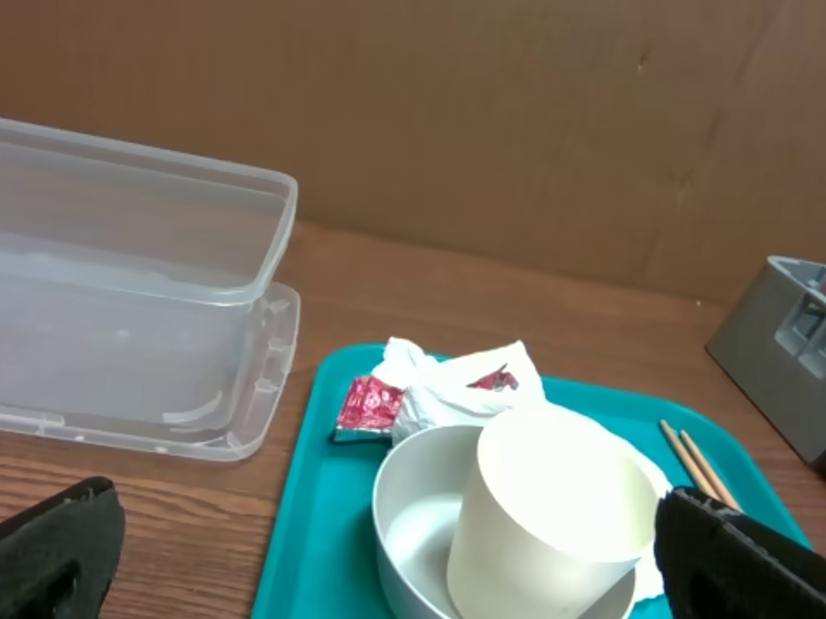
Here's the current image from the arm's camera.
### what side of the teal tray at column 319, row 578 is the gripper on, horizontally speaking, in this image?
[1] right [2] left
1

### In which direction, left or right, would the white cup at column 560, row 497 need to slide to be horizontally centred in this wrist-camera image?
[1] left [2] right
1

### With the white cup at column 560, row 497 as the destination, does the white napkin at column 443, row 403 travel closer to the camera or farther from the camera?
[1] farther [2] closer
2

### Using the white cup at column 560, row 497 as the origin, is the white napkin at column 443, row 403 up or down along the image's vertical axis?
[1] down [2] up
2

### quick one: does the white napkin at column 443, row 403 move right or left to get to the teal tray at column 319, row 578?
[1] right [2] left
2

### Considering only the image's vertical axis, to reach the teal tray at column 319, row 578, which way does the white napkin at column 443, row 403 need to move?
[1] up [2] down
2

